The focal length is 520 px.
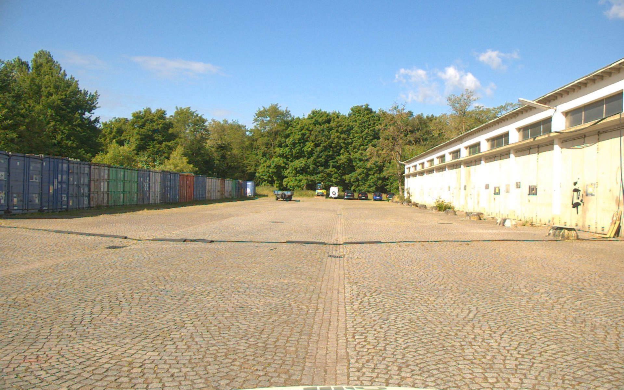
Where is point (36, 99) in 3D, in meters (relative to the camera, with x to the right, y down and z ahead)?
(-33.02, -10.33, 61.69)

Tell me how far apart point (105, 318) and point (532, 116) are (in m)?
24.5

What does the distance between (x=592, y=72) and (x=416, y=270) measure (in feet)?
42.6

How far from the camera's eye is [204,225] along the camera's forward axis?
23.2 m

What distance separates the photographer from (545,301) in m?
7.52

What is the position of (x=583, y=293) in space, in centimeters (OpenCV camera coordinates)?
(404, 147, 796)

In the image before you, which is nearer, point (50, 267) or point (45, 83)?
point (50, 267)

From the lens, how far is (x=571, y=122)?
890 inches

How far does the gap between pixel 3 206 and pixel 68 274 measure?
15.0 metres

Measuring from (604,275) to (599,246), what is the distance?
5540 millimetres

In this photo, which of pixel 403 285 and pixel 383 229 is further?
pixel 383 229

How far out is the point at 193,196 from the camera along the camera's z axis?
5161 cm

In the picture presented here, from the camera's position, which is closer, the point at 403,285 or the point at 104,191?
the point at 403,285

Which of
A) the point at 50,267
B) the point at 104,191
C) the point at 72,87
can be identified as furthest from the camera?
the point at 72,87

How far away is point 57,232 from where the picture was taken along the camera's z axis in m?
16.5

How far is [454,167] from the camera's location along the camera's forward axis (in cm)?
4460

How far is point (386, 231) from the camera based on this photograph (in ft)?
67.0

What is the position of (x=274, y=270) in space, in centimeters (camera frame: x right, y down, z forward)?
(-84, 147, 1031)

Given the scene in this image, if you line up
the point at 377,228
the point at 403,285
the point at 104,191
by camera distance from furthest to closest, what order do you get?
the point at 104,191
the point at 377,228
the point at 403,285

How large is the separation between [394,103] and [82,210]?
57.2m

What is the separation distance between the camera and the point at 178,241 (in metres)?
15.4

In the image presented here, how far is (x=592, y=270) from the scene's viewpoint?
10.2 m

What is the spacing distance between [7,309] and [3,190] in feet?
58.4
